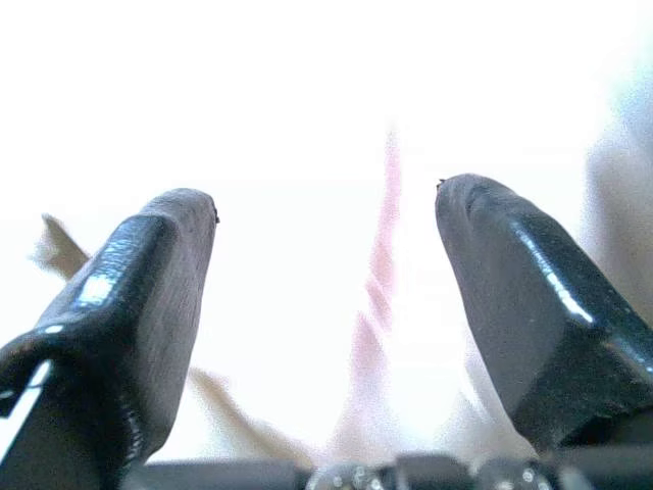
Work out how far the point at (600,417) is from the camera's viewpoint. About 5.4 cm.
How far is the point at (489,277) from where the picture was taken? About 7.5 cm.
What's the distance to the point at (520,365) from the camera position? About 6.7 cm.
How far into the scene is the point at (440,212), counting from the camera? About 10.0 cm.
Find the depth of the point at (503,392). About 7.3 cm.
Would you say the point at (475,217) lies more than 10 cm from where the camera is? No.
